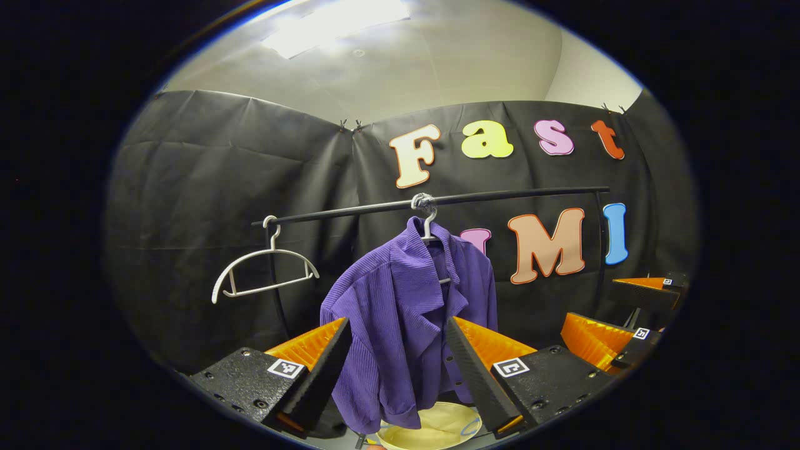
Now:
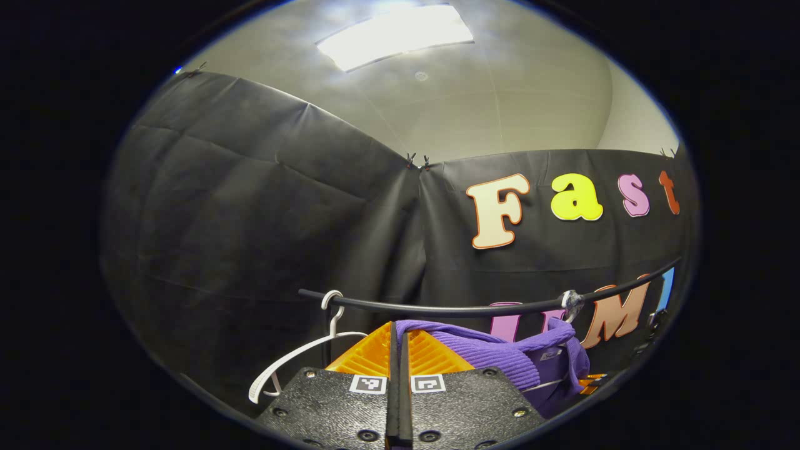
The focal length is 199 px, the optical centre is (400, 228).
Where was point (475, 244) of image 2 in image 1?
[398, 184]
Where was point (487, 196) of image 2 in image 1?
[405, 145]
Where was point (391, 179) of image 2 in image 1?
[324, 142]
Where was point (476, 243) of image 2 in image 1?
[399, 184]
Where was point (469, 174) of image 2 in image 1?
[392, 130]
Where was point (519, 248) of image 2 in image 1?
[434, 184]
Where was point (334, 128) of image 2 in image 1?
[272, 112]
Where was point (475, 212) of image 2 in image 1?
[397, 159]
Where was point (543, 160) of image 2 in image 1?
[457, 112]
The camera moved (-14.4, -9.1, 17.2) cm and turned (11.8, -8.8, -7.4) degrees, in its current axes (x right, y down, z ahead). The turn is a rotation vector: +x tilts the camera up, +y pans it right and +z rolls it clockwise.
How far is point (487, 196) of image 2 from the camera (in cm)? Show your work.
Match in image 1: (405, 145)
Lens distortion: too large to triangulate
Estimated depth ≈ 74.3 cm
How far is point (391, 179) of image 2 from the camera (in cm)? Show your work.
Match in image 1: (324, 142)
Lens distortion: too large to triangulate
Estimated depth ≈ 80.8 cm
